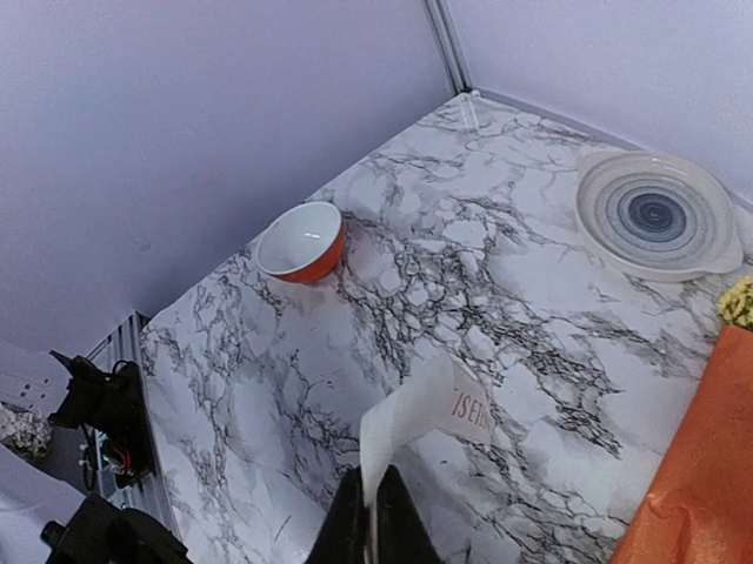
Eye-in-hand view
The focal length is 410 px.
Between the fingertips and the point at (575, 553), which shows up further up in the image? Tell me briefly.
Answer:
In the image, the fingertips appear further up.
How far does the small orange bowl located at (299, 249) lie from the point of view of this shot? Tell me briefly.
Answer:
Depth: 51.4 cm.
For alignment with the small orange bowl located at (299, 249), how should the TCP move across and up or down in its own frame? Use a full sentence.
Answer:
It's 8.5 cm left and 10.4 cm down in the gripper's frame.
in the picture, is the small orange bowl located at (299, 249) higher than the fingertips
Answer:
Yes.
